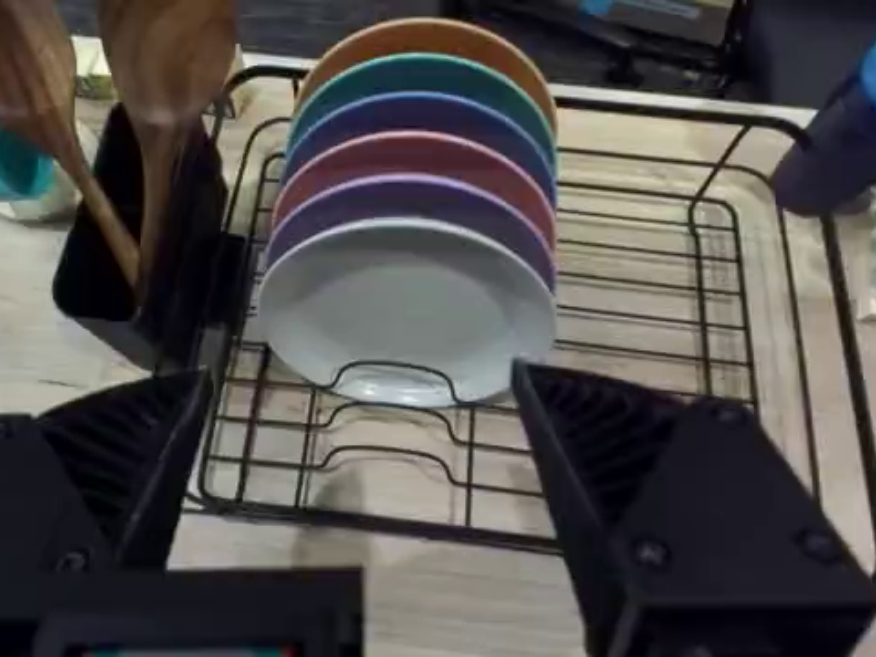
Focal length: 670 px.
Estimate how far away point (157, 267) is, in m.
0.389
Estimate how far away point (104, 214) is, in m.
0.384
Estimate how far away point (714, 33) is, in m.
1.506
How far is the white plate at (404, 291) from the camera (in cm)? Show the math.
Physical size ≈ 17.0 cm
Opposite edges: (260, 312), (553, 312)
Size in the image = 553 − 260 = 293 px
Distance from the camera = focal length × physical size ÷ size in the image = 670 × 17.0 ÷ 293 = 38.9 cm
